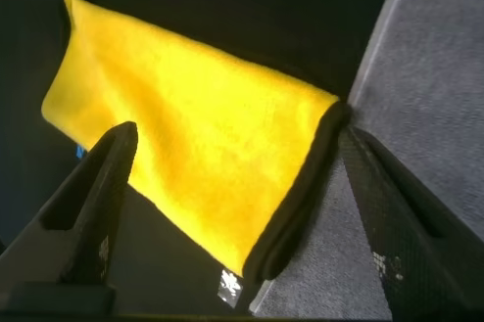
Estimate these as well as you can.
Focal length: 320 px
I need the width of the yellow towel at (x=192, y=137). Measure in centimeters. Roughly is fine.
Maybe 13 cm.
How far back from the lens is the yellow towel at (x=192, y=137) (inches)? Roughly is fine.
The yellow towel at (x=192, y=137) sits about 10 in away.
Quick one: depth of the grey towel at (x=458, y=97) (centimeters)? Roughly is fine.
I'd estimate 16 cm.
